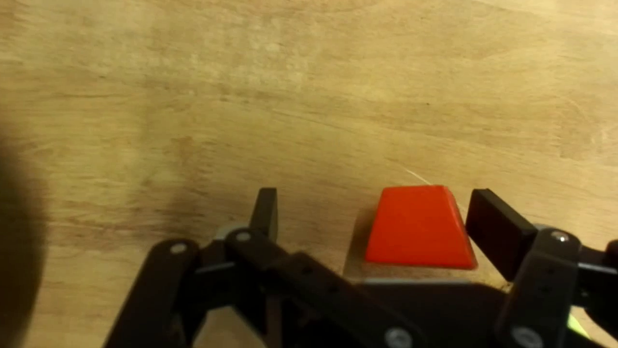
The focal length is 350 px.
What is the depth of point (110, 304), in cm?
14.8
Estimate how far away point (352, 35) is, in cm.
17.7
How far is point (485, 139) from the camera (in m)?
0.18
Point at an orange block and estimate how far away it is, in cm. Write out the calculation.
Location: (419, 235)
Opposite edges: (374, 222), (464, 228)
Size in pixels = √((464 - 374)² + (228 - 222)²) = 90 px
Physical size ≈ 3.5 cm
Depth = focal length × physical size / size in pixels = 350 × 3.5 / 90 = 13.6 cm
